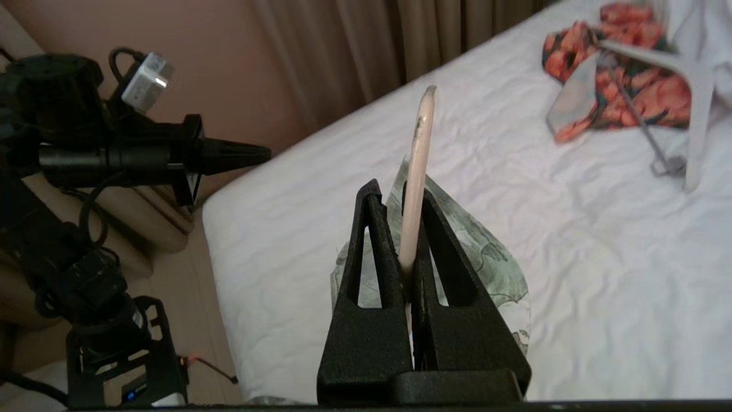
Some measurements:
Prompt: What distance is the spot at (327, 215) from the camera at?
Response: Maybe 82.0 centimeters.

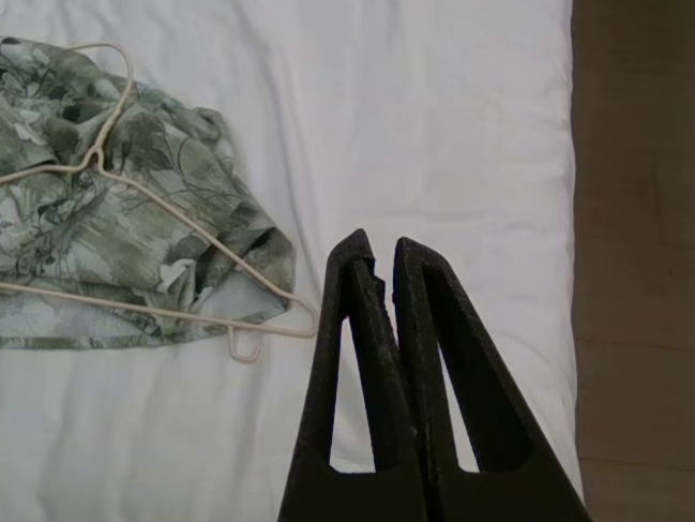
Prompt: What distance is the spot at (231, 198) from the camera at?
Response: Maybe 56.3 centimeters.

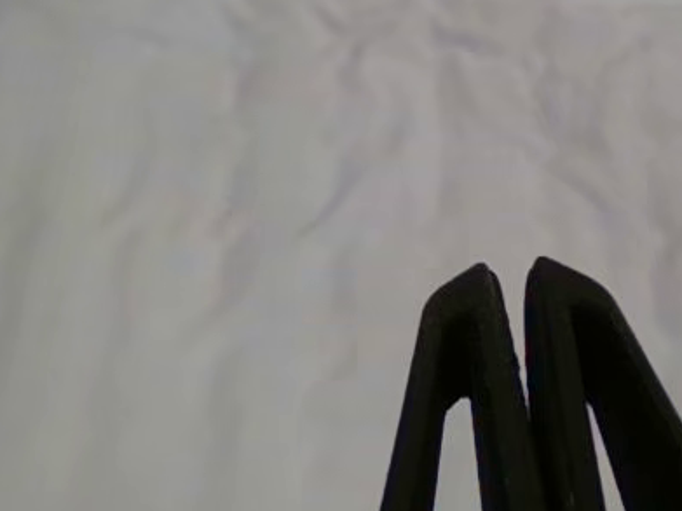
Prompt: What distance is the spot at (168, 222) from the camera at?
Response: Maybe 68.7 centimeters.

